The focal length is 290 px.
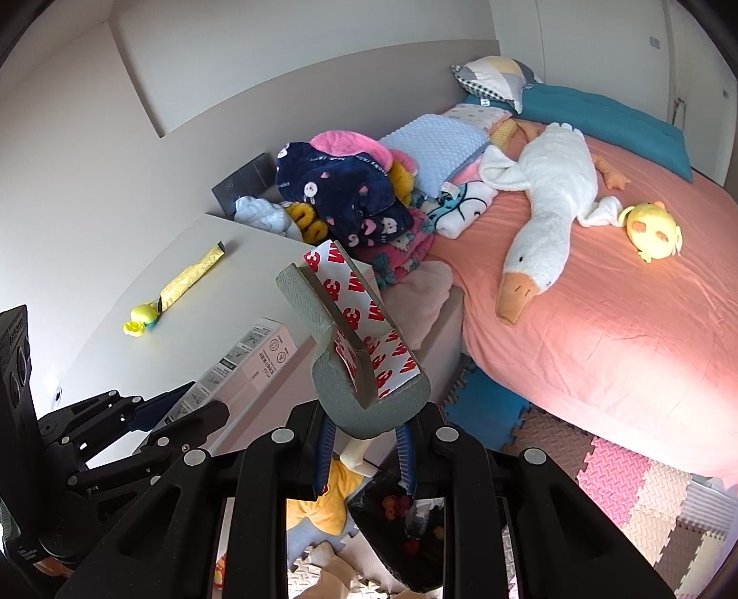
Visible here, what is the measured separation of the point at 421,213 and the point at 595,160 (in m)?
0.866

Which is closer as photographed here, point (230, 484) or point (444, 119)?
point (230, 484)

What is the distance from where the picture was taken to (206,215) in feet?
1.883

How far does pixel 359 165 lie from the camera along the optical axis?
0.539 meters

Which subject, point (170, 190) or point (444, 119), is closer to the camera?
point (170, 190)

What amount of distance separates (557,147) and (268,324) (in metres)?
0.939

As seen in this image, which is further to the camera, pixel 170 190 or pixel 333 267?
pixel 170 190

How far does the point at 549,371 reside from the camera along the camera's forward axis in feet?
2.088

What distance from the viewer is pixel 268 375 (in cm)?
18.3

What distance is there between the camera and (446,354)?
743mm

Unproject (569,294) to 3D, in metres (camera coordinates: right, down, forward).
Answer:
(0.453, -0.014, 0.547)

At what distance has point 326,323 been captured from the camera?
0.093 meters

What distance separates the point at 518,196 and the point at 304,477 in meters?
0.935

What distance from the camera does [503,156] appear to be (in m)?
0.764

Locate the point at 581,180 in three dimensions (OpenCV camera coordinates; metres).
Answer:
(0.603, -0.342, 0.615)

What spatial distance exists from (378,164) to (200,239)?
0.386 meters

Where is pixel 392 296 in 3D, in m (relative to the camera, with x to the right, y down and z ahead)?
(0.051, -0.006, 0.635)

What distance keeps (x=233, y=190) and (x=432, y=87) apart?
1071 millimetres

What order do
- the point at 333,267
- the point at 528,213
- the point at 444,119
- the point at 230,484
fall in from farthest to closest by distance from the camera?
1. the point at 444,119
2. the point at 528,213
3. the point at 333,267
4. the point at 230,484

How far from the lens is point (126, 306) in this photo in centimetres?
43.9

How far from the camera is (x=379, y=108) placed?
0.895 meters

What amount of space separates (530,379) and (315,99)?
3.298 feet

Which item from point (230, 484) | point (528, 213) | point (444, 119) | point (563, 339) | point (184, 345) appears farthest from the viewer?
point (444, 119)
